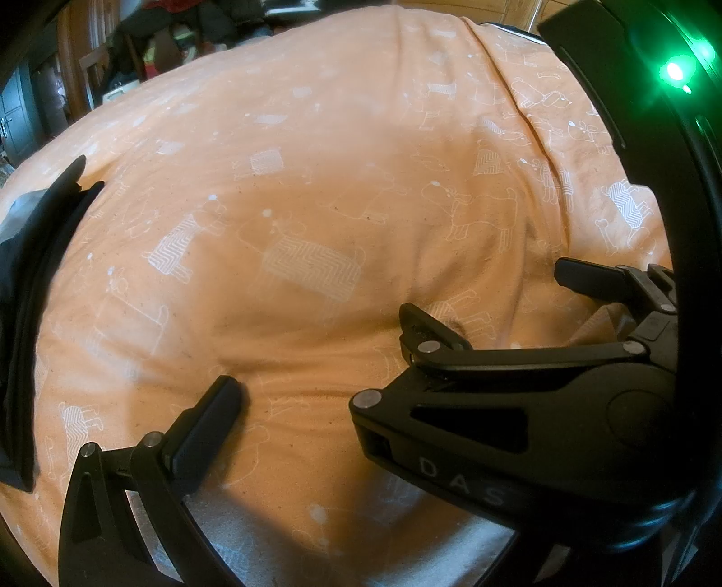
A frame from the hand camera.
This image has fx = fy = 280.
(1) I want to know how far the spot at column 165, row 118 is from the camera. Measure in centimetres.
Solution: roughly 23.0 cm
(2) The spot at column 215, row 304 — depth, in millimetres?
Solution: roughly 121 mm
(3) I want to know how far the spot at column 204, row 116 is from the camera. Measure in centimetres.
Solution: roughly 21.4 cm
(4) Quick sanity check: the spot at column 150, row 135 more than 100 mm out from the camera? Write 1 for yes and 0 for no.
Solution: 1
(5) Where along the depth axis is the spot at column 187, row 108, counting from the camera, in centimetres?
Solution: roughly 23.5 cm
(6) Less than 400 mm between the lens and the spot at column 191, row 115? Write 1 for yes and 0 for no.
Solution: 1
